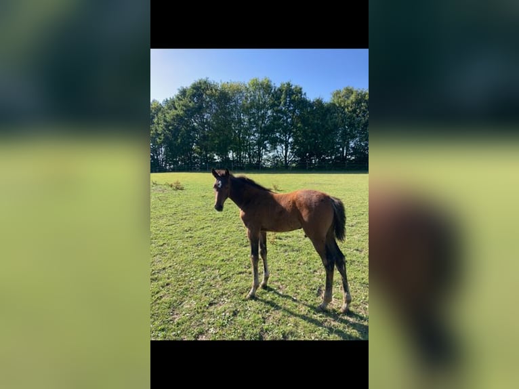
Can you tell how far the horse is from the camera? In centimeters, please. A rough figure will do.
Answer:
235
